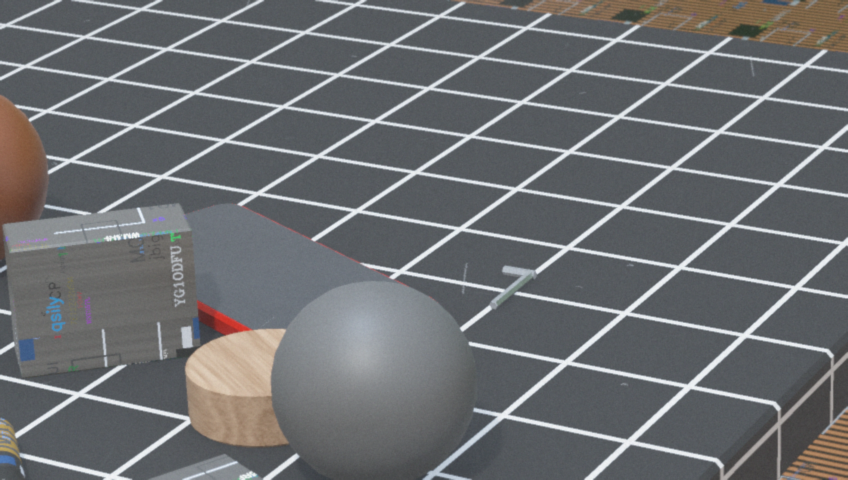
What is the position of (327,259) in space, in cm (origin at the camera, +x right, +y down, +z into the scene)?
(-3.7, 0.7, 108.8)

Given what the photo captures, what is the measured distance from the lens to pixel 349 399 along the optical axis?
2.921 feet

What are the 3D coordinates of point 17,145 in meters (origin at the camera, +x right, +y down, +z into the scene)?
(-0.154, -0.036, 1.083)

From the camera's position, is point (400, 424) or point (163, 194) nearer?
point (400, 424)

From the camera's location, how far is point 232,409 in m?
0.95

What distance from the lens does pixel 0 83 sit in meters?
1.32

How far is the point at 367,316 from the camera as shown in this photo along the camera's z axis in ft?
2.95

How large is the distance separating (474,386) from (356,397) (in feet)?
0.15

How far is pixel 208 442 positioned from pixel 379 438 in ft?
0.30

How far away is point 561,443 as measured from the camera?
0.95 meters

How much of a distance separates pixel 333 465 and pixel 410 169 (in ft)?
1.02

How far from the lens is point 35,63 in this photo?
1.35 metres

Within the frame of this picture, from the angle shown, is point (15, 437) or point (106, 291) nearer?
point (15, 437)

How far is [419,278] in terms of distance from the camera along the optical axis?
108.9 cm

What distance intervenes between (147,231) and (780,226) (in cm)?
26.3

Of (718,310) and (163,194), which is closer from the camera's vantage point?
(718,310)

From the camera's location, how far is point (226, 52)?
4.435 ft
